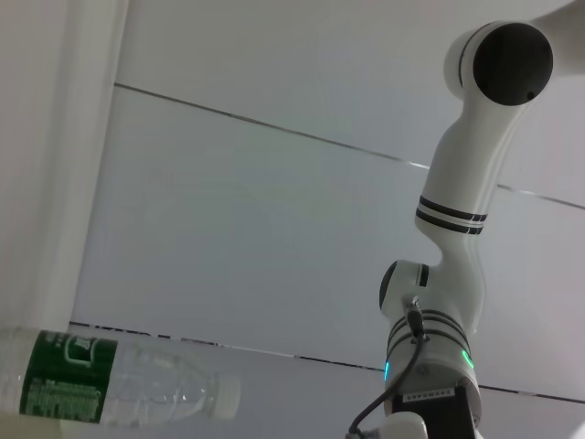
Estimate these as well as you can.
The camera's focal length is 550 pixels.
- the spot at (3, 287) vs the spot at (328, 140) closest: The spot at (3, 287).
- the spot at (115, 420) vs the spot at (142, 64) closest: The spot at (115, 420).
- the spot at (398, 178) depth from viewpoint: 91.3 cm.
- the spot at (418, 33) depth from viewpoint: 82.3 cm.
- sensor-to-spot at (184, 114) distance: 82.4 cm.
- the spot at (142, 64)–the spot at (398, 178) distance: 43.4 cm.
